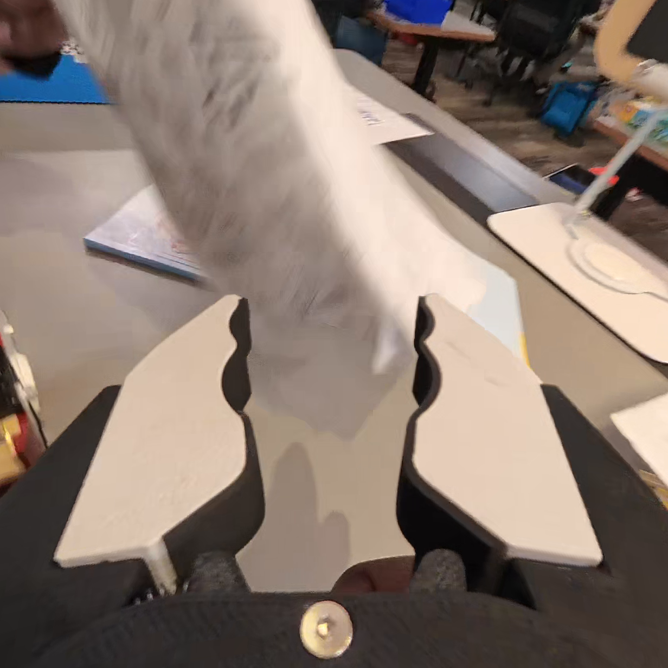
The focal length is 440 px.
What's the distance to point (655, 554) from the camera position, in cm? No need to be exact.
6 cm
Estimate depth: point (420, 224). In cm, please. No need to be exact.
21 cm
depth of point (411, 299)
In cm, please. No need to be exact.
19 cm
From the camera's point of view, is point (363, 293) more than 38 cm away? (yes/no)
no
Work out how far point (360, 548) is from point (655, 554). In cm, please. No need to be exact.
18 cm
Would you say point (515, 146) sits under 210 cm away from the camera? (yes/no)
no
